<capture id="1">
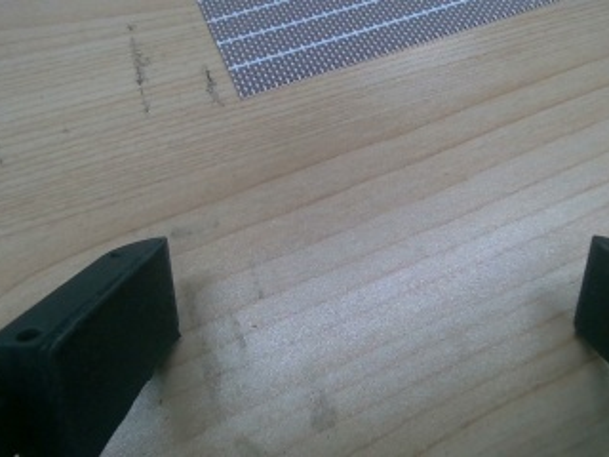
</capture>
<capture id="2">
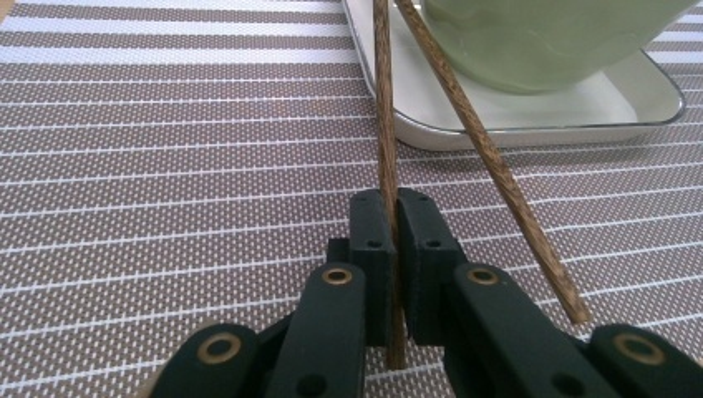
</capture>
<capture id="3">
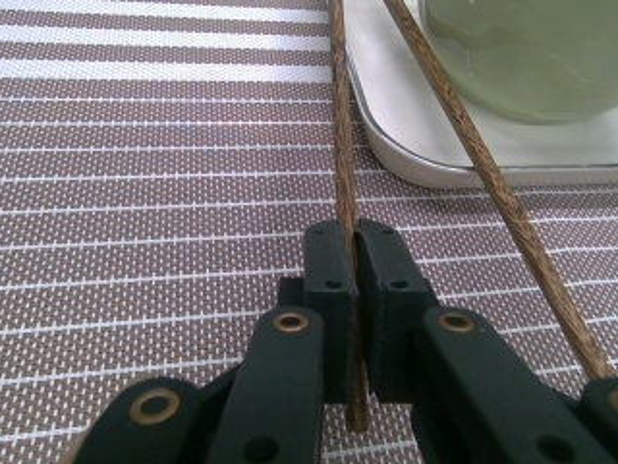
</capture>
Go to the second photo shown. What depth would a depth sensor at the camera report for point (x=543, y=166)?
Roughly 15.5 cm.

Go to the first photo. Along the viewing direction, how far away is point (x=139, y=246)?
It's 8.4 cm away.

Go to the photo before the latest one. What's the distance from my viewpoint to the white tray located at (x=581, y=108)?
17.7 cm, roughly.

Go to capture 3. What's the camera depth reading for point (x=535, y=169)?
That's 14.2 cm.

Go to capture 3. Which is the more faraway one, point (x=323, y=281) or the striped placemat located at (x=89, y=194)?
It would be the striped placemat located at (x=89, y=194).

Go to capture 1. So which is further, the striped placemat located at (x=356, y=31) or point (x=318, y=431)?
The more distant is the striped placemat located at (x=356, y=31).

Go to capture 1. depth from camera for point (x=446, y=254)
I'd estimate 10.5 cm.

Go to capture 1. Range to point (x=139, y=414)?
Estimated at 9.5 cm.

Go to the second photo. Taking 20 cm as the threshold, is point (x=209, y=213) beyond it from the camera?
No.

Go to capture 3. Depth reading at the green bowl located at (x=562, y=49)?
The depth is 13.2 cm.

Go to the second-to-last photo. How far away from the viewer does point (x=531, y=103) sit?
Depth: 17.4 cm.

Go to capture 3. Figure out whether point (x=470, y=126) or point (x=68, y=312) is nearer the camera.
Point (x=68, y=312), I think.

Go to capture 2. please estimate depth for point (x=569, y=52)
Point (x=569, y=52) sits about 13.9 cm away.

